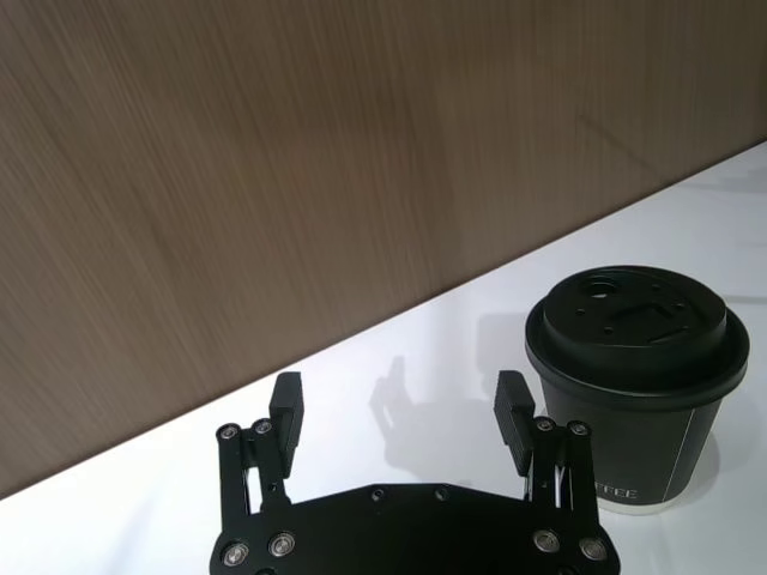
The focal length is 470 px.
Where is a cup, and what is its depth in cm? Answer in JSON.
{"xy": [629, 383], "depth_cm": 18.4}
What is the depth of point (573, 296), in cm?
21.9
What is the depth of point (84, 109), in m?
0.277
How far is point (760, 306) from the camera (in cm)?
34.7
